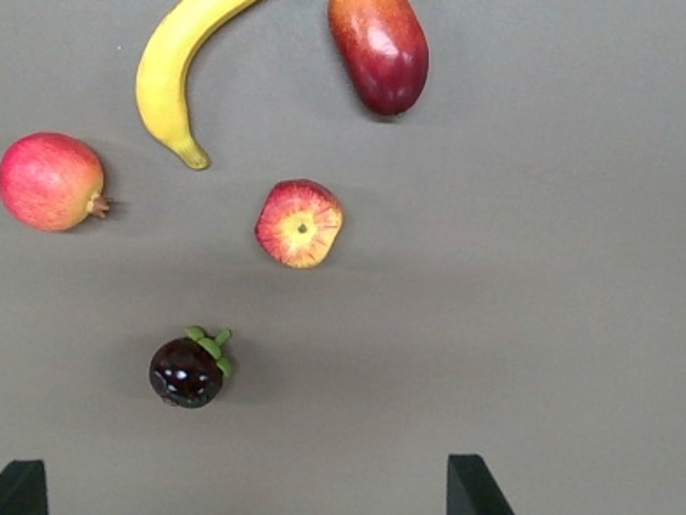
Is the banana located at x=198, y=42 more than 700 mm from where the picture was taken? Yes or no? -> no
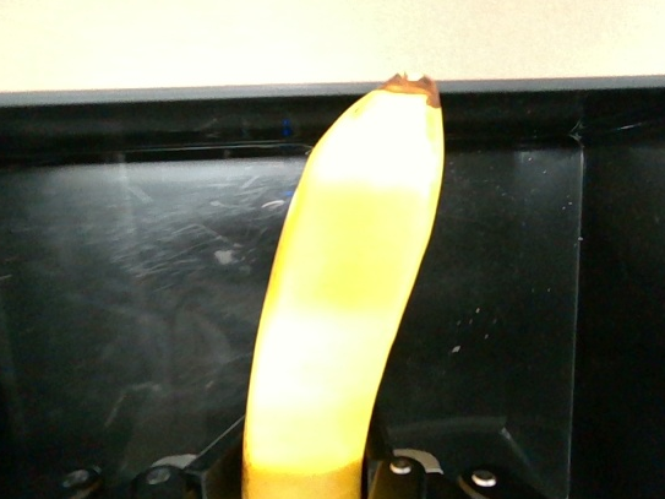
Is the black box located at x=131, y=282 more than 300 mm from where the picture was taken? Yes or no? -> no
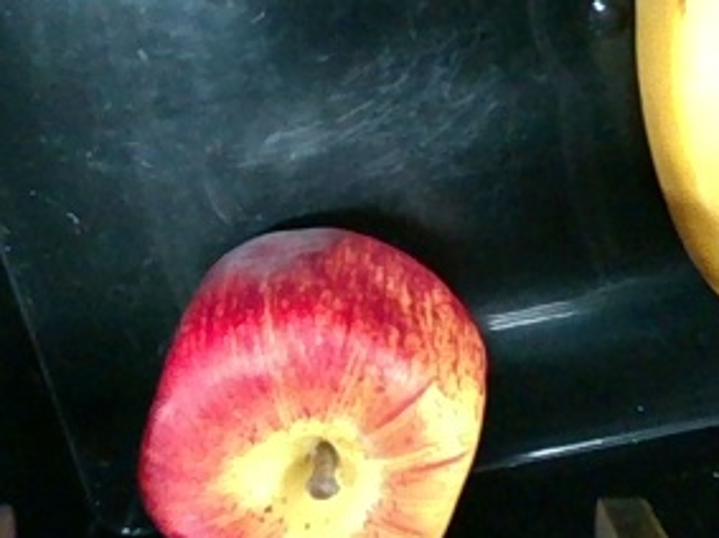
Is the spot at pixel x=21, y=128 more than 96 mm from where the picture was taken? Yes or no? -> yes
